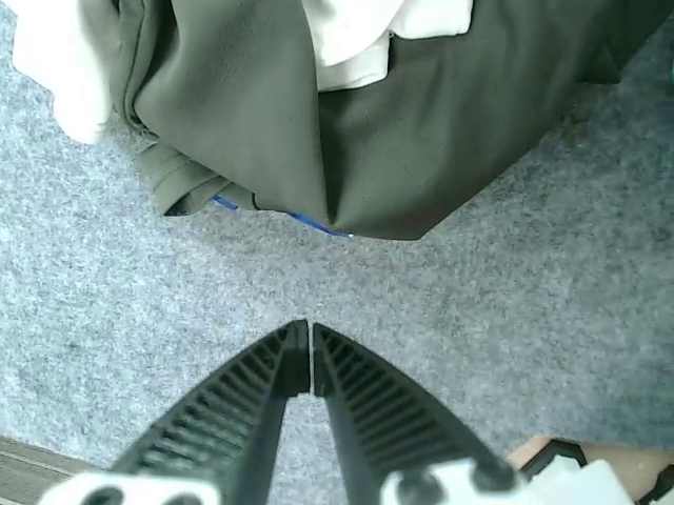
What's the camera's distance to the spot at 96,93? Depth: 0.187 m.
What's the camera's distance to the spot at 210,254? Depth: 0.264 m.
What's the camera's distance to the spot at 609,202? Depth: 0.218 m.
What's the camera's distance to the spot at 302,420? Depth: 0.269 m.
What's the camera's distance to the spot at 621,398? Depth: 0.229 m.
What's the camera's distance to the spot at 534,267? Depth: 0.228 m.
